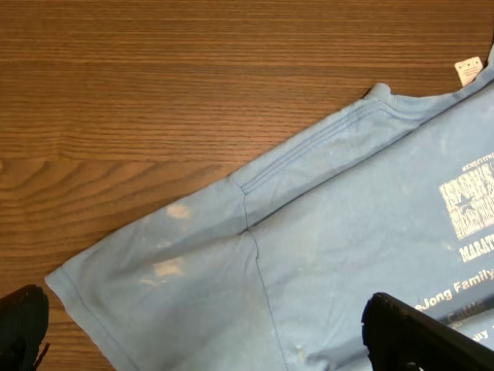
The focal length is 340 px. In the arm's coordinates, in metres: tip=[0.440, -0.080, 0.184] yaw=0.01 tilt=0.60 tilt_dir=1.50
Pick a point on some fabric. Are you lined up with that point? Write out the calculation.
Fabric: pixel (379, 206)
Spot straight below the gripper: (195, 257)
Error right in the image: about 0.162 m
Error up in the image: about 0.043 m
Image right, in the arm's axes = (cos(yaw), sin(yaw)) = (cos(0.01), sin(0.01)) = (1.000, 0.010)
Image up, in the arm's axes = (-sin(yaw), cos(yaw)) = (-0.010, 1.000)
Move = error right * image right + error up * image up = 0.162 * (1.000, 0.010) + 0.043 * (-0.010, 1.000) = (0.162, 0.045) m
Goal = tip + move = (0.440, -0.080) + (0.162, 0.045) = (0.602, -0.035) m
Length of the move = sqrt(0.162^2 + 0.045^2) = 0.168 m
Lined up (within 0.02 m)? 0.168 >= 0.02, so no
